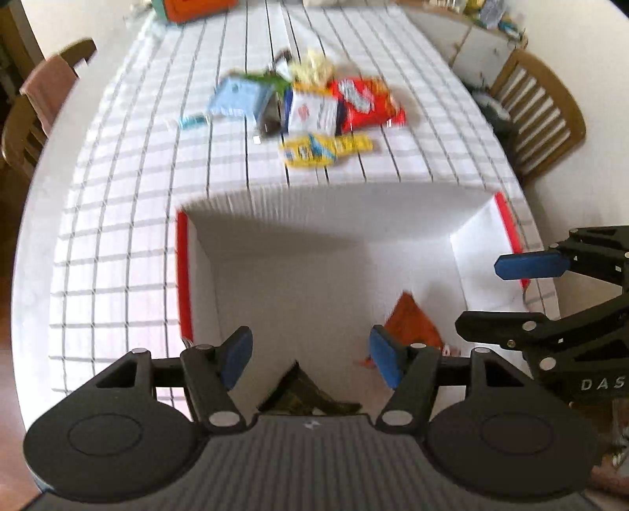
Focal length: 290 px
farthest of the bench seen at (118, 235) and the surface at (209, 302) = The bench seen at (118, 235).
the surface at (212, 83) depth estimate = 381 mm.
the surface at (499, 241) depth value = 234 mm.
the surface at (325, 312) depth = 282 mm.
